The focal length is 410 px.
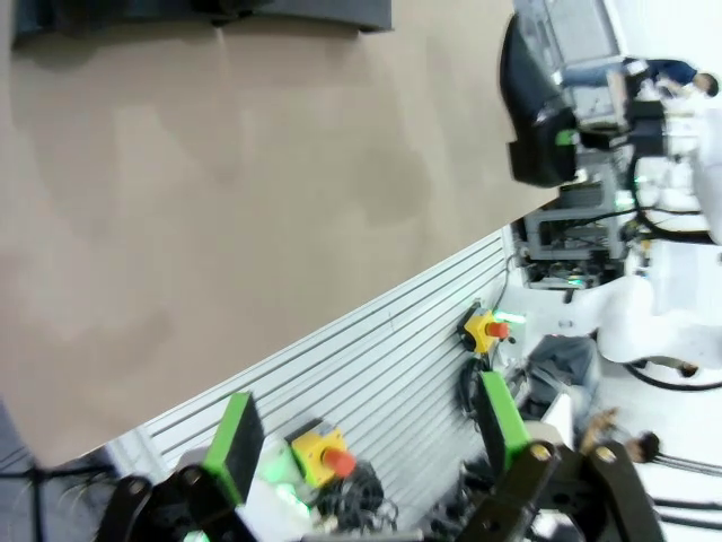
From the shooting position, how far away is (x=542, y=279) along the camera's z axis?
2926 millimetres

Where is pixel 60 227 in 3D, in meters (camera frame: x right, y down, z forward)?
(-0.261, -0.043, 0.284)

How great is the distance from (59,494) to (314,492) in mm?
957

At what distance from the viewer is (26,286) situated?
264 millimetres

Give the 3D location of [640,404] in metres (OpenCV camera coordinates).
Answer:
(2.193, 1.011, 2.626)

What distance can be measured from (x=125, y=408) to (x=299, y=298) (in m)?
0.226

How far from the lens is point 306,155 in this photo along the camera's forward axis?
18.33 inches

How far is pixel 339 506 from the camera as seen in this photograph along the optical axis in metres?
0.650

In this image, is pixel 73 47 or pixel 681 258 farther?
pixel 681 258

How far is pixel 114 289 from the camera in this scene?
32.2 centimetres

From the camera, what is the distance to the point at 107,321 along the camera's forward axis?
317mm

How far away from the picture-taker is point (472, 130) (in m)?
0.716

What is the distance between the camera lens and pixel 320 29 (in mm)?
471

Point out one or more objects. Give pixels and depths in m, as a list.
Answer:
- ribbed grey panel (372, 361): 0.748 m

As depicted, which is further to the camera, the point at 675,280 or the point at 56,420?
the point at 675,280

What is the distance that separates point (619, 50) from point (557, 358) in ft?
8.807

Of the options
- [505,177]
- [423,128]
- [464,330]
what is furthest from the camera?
[464,330]

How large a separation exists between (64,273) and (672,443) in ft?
11.544
